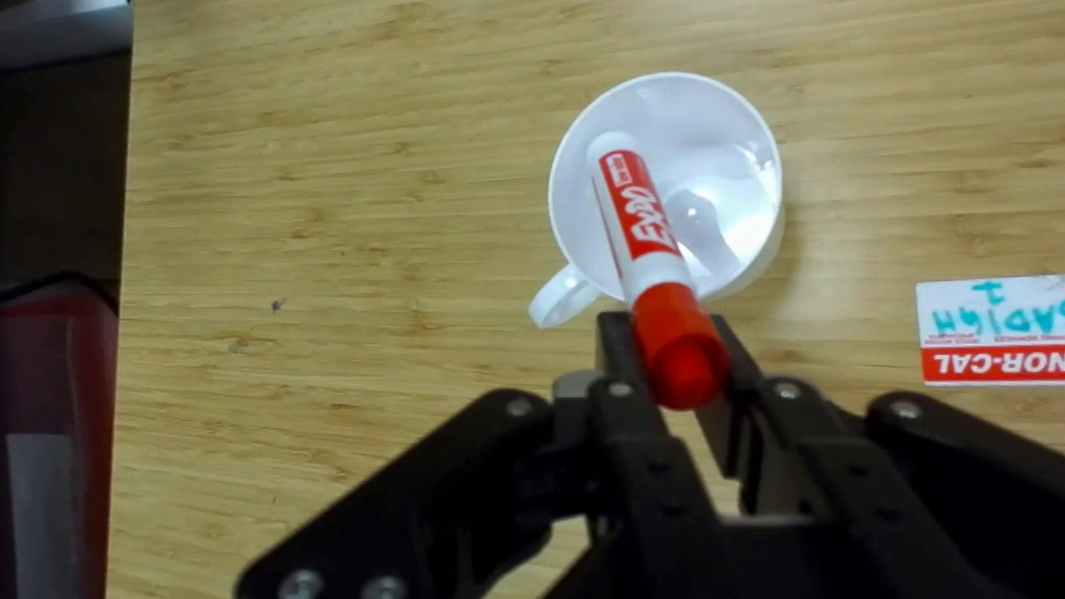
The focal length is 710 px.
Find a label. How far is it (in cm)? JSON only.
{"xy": [1005, 331], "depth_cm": 25.6}
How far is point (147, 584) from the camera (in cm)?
40.7
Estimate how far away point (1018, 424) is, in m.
0.25
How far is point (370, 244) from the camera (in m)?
0.36
